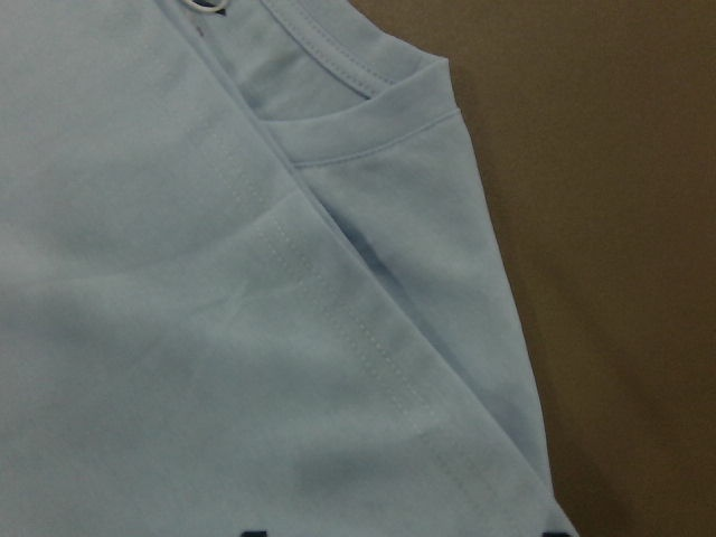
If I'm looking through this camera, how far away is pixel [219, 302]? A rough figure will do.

About 17cm from the camera.

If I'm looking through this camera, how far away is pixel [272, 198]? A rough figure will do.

About 18cm from the camera.

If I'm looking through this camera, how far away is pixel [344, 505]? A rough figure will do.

About 16cm from the camera.

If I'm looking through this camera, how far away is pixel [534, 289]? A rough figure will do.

About 17cm from the camera.

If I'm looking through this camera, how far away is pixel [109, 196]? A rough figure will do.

About 18cm from the camera.

